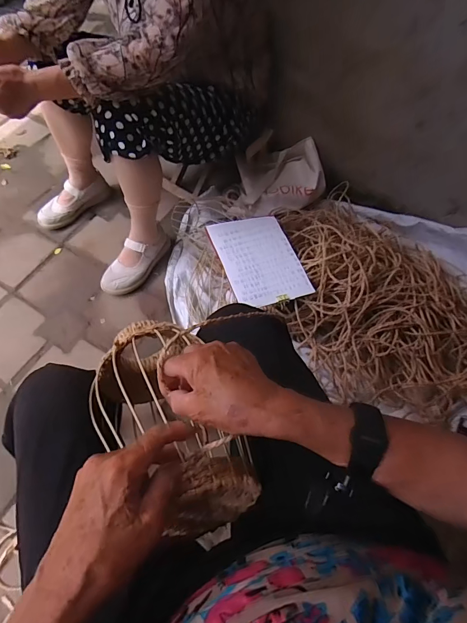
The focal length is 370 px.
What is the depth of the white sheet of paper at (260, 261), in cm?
89.5
